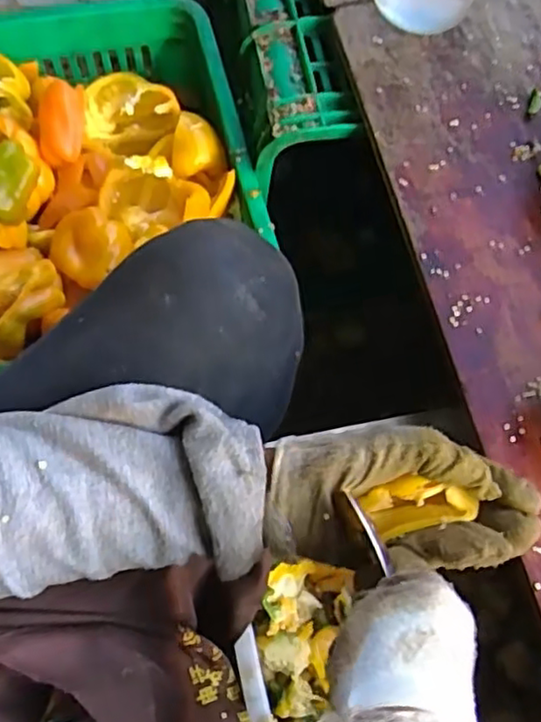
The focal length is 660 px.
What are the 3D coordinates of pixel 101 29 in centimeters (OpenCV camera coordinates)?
(-16.4, -32.1, 70.6)

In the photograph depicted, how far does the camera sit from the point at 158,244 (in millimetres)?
416

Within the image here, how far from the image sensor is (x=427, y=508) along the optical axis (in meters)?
0.38

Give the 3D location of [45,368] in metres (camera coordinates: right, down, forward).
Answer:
(-0.128, 0.006, 0.389)

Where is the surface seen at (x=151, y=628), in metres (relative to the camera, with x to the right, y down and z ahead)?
(-0.073, 0.164, 0.392)

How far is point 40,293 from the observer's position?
56.8 centimetres

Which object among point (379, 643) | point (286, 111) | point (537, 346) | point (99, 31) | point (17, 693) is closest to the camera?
point (379, 643)

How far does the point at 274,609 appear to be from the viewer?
553 mm

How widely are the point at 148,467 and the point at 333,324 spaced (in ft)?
1.93

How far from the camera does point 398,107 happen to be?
23.30 inches

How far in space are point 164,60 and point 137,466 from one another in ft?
1.79

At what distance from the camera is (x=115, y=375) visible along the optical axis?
1.260ft

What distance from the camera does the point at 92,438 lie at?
358mm

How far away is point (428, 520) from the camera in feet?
1.21

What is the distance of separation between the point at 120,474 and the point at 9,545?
0.06 m

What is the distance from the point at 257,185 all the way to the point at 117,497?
14.50 inches

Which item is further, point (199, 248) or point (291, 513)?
point (199, 248)

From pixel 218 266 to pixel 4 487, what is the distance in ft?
0.56

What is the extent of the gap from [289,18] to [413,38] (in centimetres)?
11.7

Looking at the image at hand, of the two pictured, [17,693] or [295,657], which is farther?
[295,657]

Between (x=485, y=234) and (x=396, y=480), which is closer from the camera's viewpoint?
(x=396, y=480)

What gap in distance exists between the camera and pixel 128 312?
1.294 feet

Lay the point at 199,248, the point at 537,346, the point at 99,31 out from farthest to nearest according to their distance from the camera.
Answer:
the point at 99,31 > the point at 537,346 > the point at 199,248
